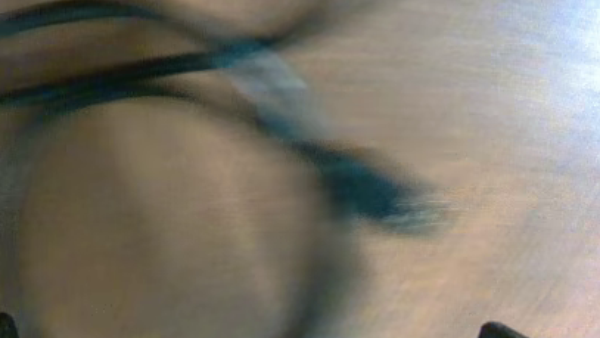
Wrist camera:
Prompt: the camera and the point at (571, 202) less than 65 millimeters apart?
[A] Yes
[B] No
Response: B

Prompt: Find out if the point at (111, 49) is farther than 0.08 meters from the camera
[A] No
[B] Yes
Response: B

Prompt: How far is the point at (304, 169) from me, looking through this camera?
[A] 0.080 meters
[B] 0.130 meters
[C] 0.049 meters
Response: B

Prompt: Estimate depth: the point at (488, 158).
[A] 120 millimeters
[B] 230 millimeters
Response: A

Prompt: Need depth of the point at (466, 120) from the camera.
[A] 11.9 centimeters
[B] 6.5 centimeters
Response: A

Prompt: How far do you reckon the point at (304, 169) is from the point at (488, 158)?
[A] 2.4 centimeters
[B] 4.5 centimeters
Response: B

